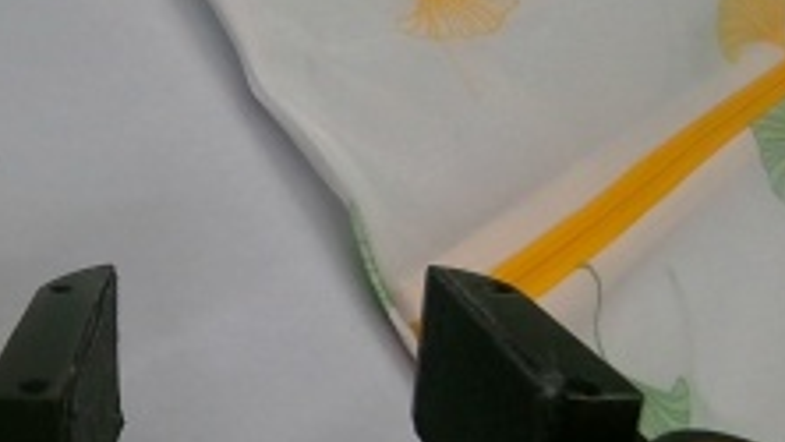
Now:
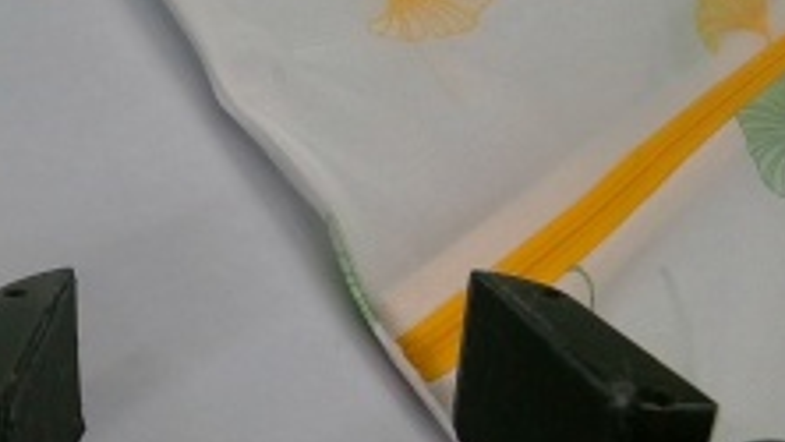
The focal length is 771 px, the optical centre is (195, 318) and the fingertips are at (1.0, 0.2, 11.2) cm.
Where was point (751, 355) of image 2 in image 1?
[751, 357]
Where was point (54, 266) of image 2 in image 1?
[96, 263]
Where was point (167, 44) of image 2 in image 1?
[205, 34]
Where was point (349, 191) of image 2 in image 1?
[372, 182]
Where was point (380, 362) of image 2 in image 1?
[395, 348]
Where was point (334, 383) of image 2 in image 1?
[350, 365]
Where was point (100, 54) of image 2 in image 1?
[140, 42]
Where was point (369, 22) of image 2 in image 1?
[398, 21]
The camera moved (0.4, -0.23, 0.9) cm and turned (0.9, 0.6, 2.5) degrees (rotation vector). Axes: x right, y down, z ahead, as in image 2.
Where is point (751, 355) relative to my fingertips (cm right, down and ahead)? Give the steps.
Same point in image 1: (751, 357)
Lens distortion: small, but the shift is too small to rely on once the turn is undone
Depth: about 20.7 cm
Right of the camera: about 15.1 cm
Down from the camera: about 1.0 cm
From the fingertips = (right, down, depth) - fingertips = (15.1, 1.0, 20.7) - (1.0, 0.2, 11.2) = (14.1, 0.8, 9.5) cm
Would the fingertips close on that exact spot? no
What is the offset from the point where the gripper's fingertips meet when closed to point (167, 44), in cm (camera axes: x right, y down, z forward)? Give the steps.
Same point in image 1: (205, 34)
Lens distortion: small
Corrected for the turn = (205, 34) rotated by (-0.9, -0.6, -2.5) degrees = (185, 48)
Disparity in x = 185 - 167 = 18 px
Pixels from centre = 185 - 195 = -10 px
Depth = (focal length * move right - pixels from centre * move ahead) / disparity = (771 * 0.4 - (-10) * 0.9) / 18 = (308.4 - (-9)) / 18 = 317.4 / 18 = 17.6 cm
Right of the camera = (x - centre x) * depth / focal length = (167 - 195) * 17.6 / 771 = -0.6 cm
Down from the camera = (y - centre y) * depth / focal length = (44 - 318) * 17.6 / 771 = -6.3 cm
From the fingertips = (right, down, depth) - fingertips = (-0.6, -6.3, 17.6) - (1.0, 0.2, 11.2) = (-1.6, -6.5, 6.4) cm
Would the fingertips close on that exact spot? no
